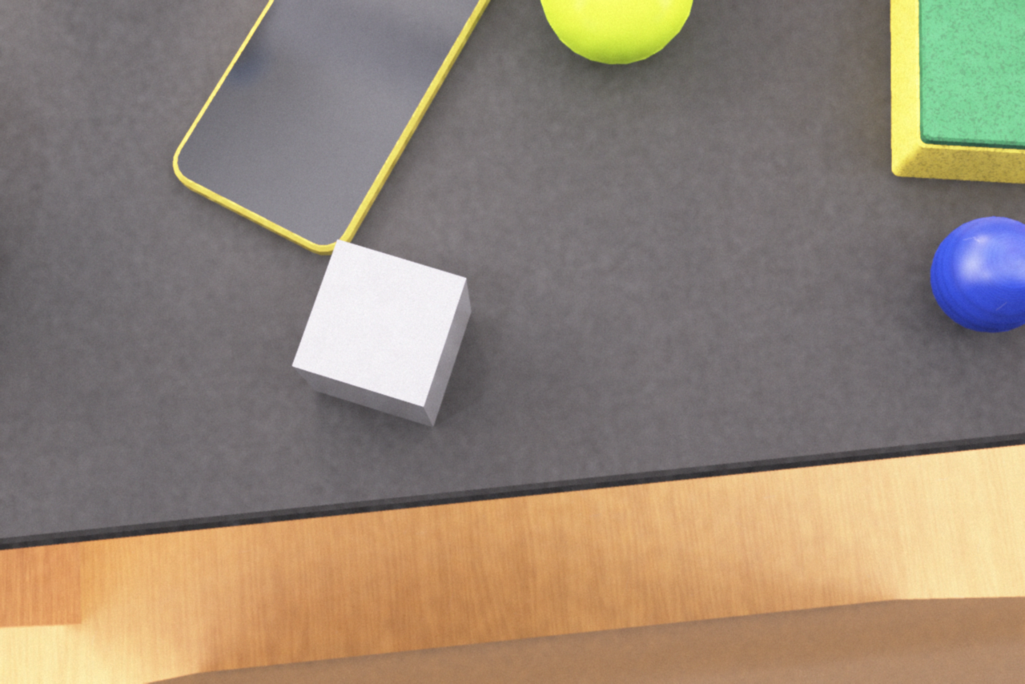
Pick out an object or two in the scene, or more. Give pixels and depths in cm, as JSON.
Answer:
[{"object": "ball", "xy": [982, 275], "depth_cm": 42.1}]

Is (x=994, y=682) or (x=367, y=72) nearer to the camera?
(x=994, y=682)

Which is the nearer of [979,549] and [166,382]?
[166,382]

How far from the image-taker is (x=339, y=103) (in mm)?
470

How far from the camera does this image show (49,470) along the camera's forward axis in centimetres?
44.7

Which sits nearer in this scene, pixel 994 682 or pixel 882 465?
pixel 994 682

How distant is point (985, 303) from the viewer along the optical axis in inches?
16.69

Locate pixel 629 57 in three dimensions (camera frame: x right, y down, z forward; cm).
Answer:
(4.5, -10.9, 45.5)

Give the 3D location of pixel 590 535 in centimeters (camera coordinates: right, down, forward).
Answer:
(8.9, 22.1, 135.9)

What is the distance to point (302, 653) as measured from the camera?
4.369 ft

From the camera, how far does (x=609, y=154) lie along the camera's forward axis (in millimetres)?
474

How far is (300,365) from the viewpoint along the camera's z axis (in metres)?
0.407

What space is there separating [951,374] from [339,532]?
1000 millimetres

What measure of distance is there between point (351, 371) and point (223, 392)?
0.073 metres

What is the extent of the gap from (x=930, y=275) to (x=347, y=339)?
21.8 centimetres

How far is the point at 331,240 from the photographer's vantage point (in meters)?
0.458

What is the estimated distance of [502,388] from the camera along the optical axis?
0.453 metres

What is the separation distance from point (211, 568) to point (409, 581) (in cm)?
22.7
